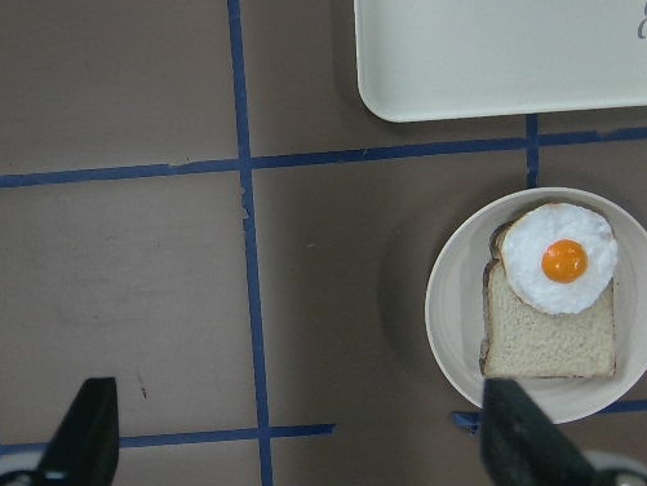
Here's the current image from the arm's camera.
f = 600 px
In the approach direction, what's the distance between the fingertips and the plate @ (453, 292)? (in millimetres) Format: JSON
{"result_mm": 344}
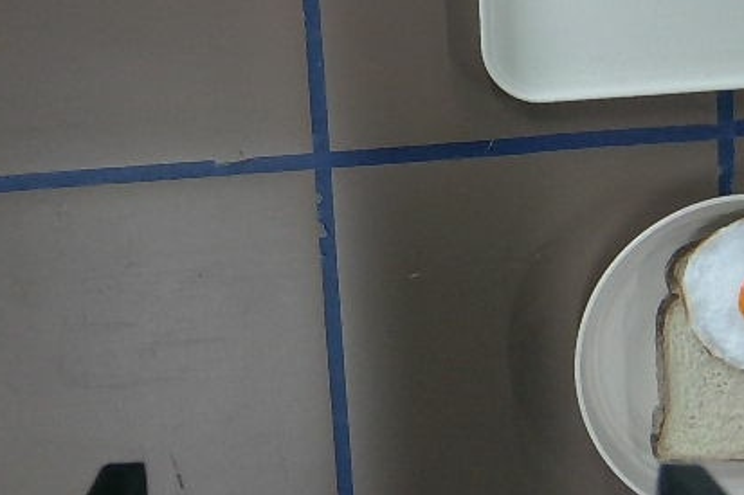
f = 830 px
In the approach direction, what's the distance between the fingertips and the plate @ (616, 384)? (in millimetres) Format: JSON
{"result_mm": 340}
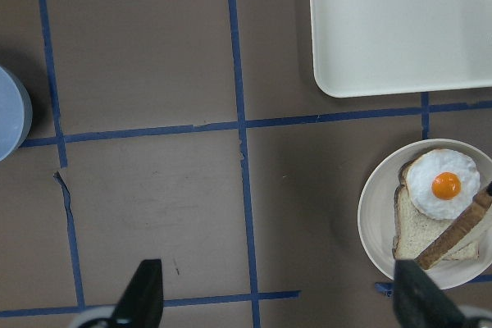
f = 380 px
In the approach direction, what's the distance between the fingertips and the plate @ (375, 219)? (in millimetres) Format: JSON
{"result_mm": 340}
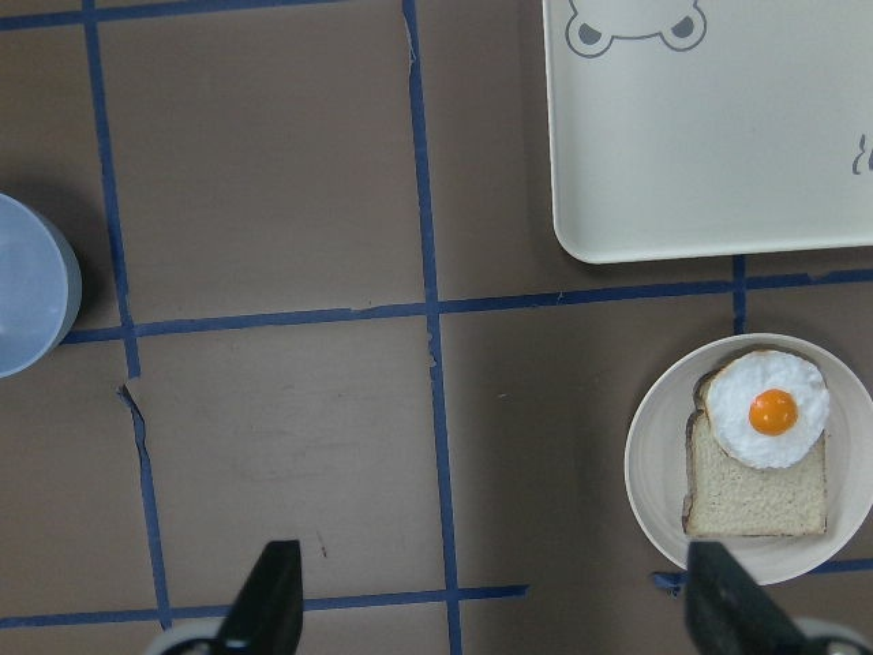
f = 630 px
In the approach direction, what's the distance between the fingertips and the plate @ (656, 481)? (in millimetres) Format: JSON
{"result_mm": 339}
